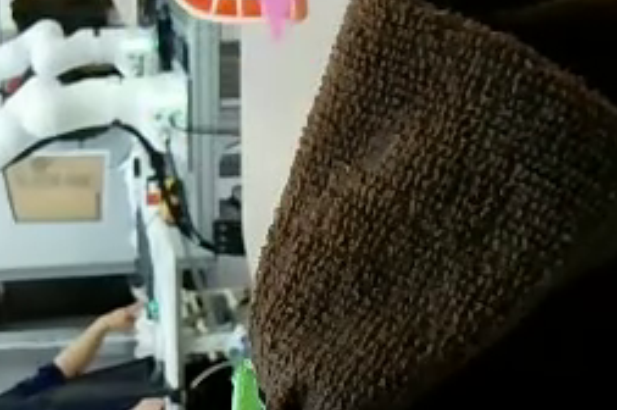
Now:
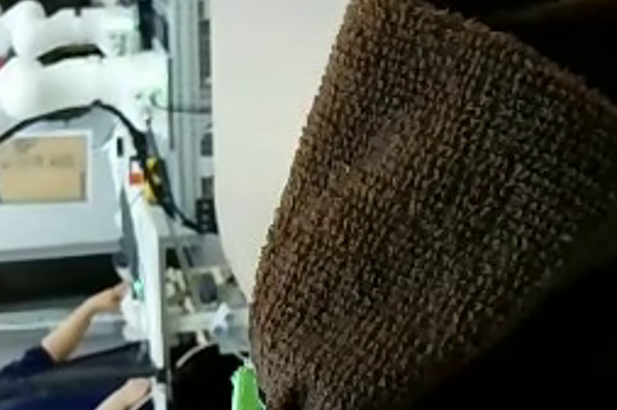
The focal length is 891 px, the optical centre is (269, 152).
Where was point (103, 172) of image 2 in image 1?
[119, 192]
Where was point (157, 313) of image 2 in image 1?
[172, 333]
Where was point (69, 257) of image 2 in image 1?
[83, 276]
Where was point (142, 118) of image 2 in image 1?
[161, 139]
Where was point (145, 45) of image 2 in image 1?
[164, 66]
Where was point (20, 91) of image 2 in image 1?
[39, 110]
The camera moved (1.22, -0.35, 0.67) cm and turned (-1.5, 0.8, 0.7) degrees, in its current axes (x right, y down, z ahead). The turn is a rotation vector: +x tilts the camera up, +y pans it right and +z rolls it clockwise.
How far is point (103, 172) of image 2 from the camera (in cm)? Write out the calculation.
Same point in image 1: (119, 192)
Lens distortion: small
Corrected for the turn = (119, 192) rotated by (1.5, -0.8, -0.7) degrees = (107, 171)
Disparity in x = 107 − 103 = 4 px, too small to triangulate
Depth ≈ 321.2 cm
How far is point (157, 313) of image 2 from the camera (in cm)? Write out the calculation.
Same point in image 1: (172, 333)
Lens distortion: small
Corrected for the turn = (172, 333) rotated by (1.5, -0.8, -0.7) degrees = (162, 310)
Disparity in x = 162 − 157 = 5 px, too small to triangulate
Depth ≈ 221.9 cm
